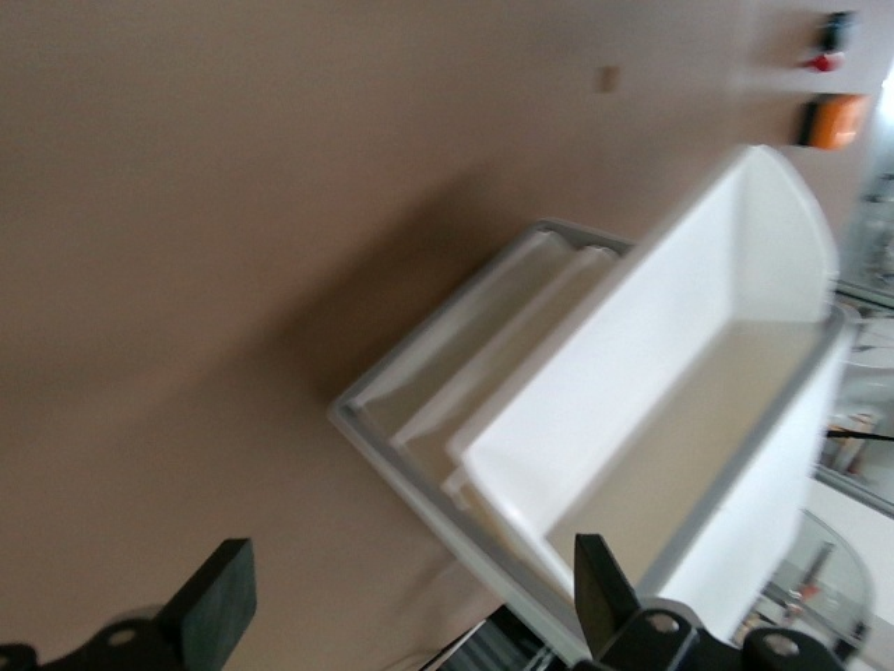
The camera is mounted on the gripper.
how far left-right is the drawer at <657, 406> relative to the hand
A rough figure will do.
right 16 centimetres
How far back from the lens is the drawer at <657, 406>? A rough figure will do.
39 centimetres
